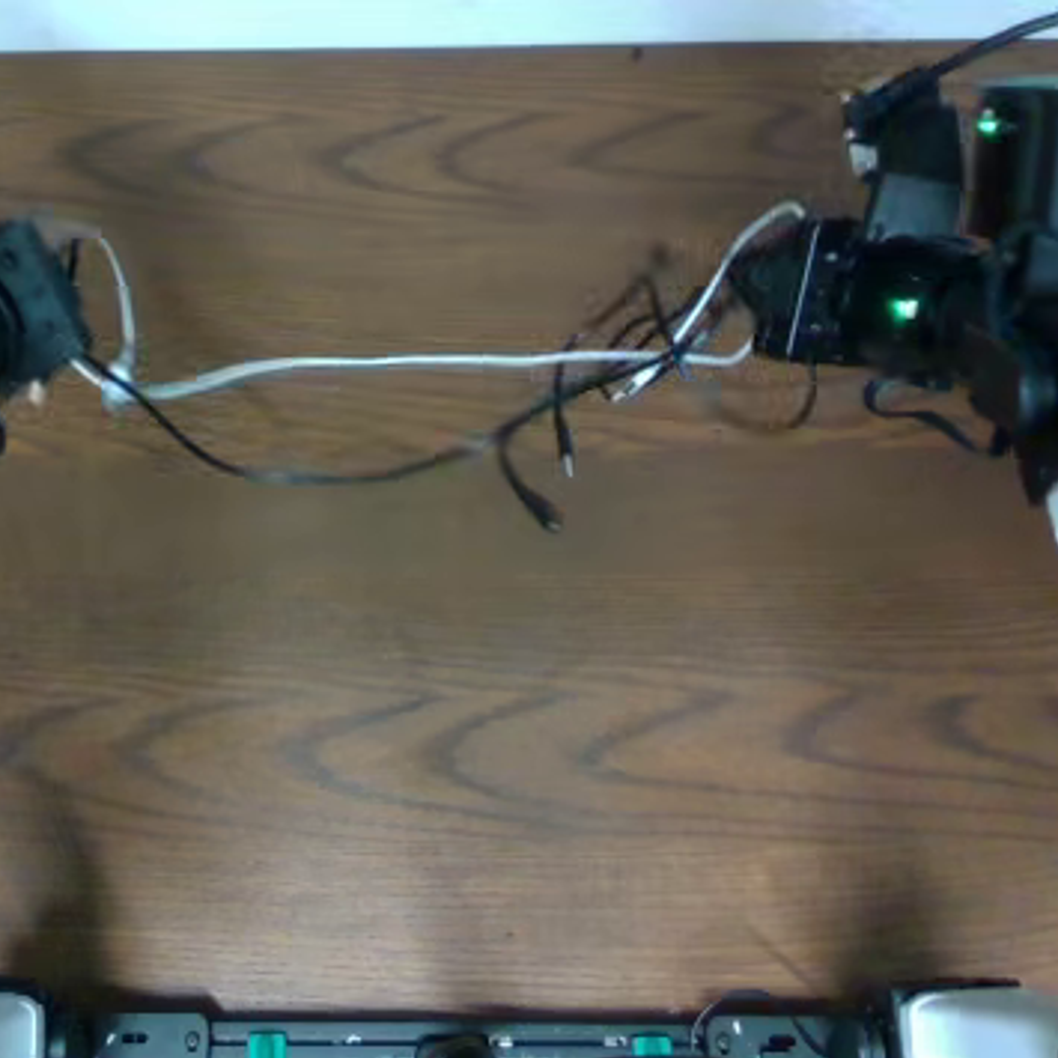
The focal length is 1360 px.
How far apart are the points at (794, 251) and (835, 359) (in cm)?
5.6
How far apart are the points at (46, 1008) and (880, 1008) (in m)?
0.429
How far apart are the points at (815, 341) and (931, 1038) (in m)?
0.336
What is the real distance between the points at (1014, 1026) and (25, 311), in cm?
52.2
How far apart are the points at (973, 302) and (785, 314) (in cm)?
8.4
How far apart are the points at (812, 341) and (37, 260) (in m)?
0.349
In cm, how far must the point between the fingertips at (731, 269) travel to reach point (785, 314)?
10.2
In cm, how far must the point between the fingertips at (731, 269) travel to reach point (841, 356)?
10.3
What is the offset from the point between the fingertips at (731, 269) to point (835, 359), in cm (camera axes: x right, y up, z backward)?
2.4, -5.8, 8.3
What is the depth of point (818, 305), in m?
0.614
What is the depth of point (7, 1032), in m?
0.654
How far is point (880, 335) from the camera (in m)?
0.600
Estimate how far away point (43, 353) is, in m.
0.607
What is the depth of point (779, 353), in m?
0.619
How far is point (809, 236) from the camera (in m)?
0.602
